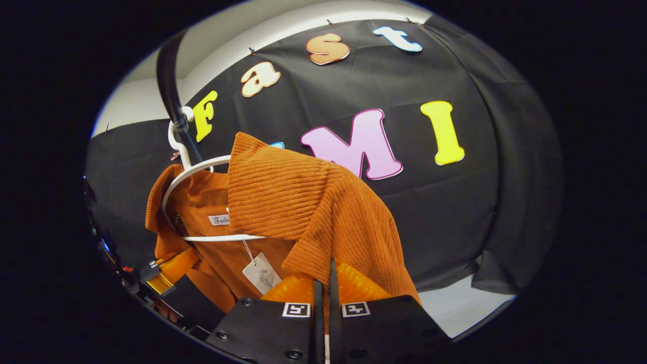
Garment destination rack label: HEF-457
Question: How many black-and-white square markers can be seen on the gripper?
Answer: There are two black-and-white square markers on the gripper.

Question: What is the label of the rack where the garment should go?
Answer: HEF-457

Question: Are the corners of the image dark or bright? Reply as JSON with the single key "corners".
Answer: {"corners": "dark"}

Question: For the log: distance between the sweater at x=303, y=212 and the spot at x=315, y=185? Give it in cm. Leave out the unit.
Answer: 2.5

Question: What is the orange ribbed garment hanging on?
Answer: The orange garment is hanging on a white hanger.

